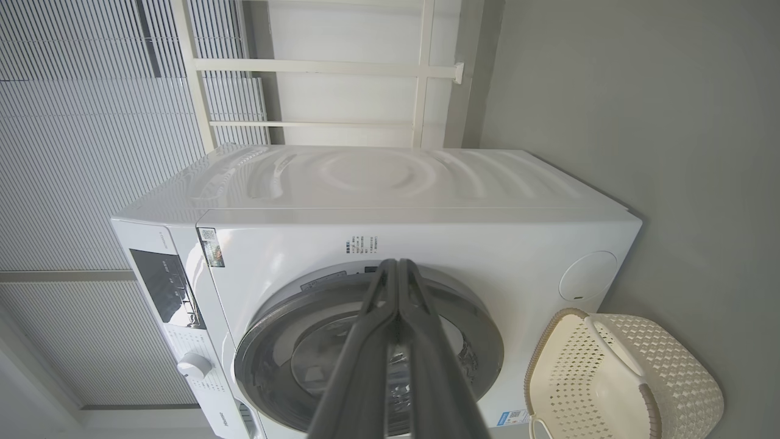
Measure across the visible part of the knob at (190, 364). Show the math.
True size ≈ 5.0 cm
Endpoints: (180, 360), (207, 373)
Size in pixels = √((207 - 180)² + (373 - 360)²) = 30 px
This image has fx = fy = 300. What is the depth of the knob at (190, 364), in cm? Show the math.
Depth = focal length × true size / size in pixels = 300 × 5.0 / 30 = 50.0 cm
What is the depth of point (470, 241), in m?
0.441
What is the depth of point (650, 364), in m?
0.360
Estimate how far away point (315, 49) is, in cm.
103.4
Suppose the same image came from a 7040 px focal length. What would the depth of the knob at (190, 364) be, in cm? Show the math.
Depth = focal length × true size / size in pixels = 7040 × 5.0 / 30 = 1173.3 cm
